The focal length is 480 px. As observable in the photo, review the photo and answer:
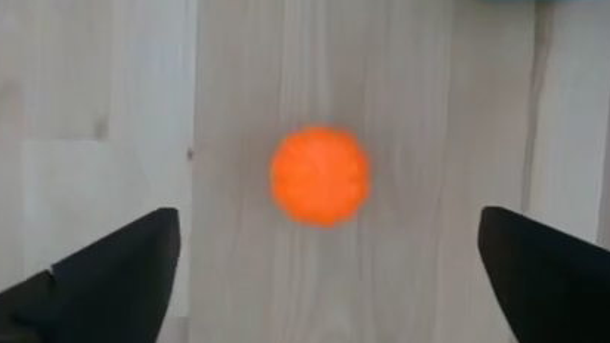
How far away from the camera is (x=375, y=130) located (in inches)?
10.38

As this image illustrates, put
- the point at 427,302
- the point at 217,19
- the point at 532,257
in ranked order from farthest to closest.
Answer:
the point at 427,302 > the point at 217,19 > the point at 532,257

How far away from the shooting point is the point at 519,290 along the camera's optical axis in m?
0.094

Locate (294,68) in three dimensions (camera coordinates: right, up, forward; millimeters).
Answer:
(-6, 55, 256)

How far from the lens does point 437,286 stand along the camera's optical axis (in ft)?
0.909

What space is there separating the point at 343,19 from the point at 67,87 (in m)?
0.152

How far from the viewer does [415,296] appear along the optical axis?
0.909 ft

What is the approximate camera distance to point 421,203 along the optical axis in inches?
10.65

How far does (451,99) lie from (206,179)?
0.142 metres

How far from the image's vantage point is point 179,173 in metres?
0.259

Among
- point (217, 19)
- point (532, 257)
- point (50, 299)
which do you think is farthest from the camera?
point (217, 19)

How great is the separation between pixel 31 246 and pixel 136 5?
0.142 metres

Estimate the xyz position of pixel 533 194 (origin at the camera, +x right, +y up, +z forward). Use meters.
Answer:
(0.129, -0.013, 0.275)

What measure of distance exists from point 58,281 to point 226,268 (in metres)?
0.200

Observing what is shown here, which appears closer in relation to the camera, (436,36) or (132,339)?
(132,339)

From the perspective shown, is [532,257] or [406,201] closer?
[532,257]

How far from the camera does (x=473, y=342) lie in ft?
0.928

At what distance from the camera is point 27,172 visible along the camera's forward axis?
0.252 m

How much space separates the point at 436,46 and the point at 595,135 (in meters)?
0.105

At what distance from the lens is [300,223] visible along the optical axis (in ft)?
0.876

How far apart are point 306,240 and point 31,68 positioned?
0.174 m

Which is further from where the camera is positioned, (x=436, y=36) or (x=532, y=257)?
(x=436, y=36)

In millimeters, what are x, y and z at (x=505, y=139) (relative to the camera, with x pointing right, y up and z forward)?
(112, 18, 270)
